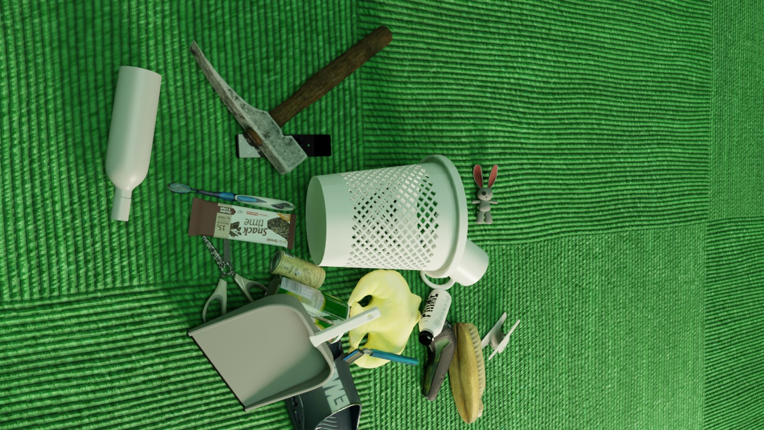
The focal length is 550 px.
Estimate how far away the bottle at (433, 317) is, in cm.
94.0
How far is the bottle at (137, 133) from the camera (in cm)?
71.5
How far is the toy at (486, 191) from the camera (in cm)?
102.6
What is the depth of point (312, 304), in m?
0.79
